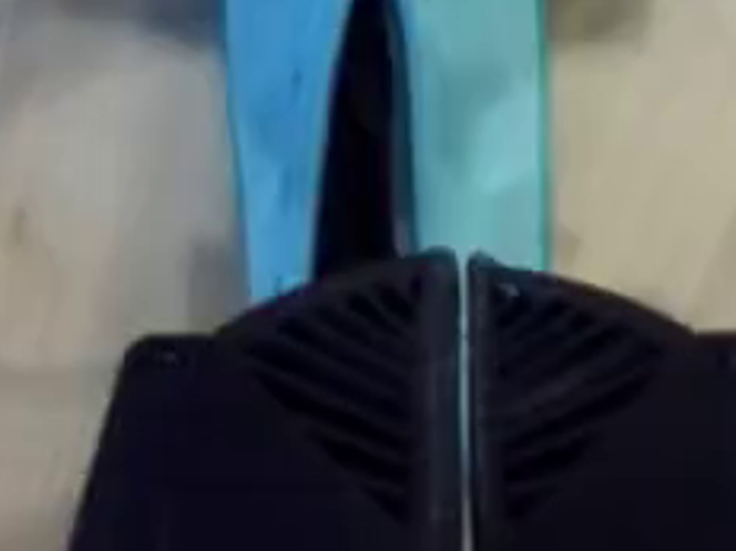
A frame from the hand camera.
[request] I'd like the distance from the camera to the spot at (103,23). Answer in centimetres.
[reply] 34.0cm.
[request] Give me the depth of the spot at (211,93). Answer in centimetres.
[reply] 34.8cm.
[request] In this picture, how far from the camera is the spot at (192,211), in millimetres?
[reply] 358mm.
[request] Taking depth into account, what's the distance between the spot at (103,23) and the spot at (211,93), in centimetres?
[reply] 3.7cm.
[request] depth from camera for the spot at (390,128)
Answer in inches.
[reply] 10.4in.
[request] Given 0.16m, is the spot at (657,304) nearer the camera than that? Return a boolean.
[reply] False
